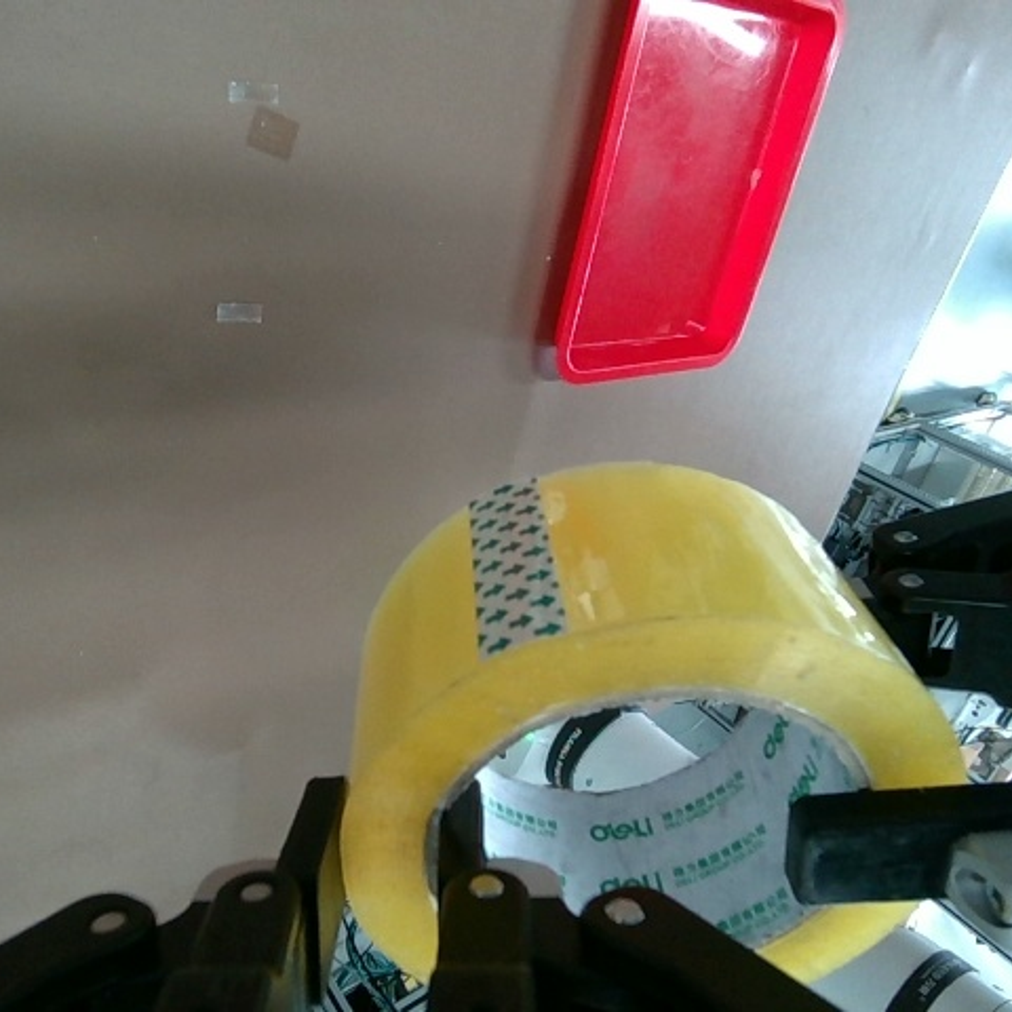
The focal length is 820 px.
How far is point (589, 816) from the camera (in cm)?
19.2
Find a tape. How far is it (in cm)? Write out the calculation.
Pixel: (623, 585)
Edge pixels: (357, 720), (948, 723)
Size in the image = sqrt((948 - 357)^2 + (723 - 720)^2) = 591 px
Actual size: about 9.7 cm
Distance = focal length * actual size / size in the image = 820 * 9.7 / 591 = 13.5 cm
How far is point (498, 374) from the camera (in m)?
0.716
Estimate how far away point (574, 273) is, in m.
0.677
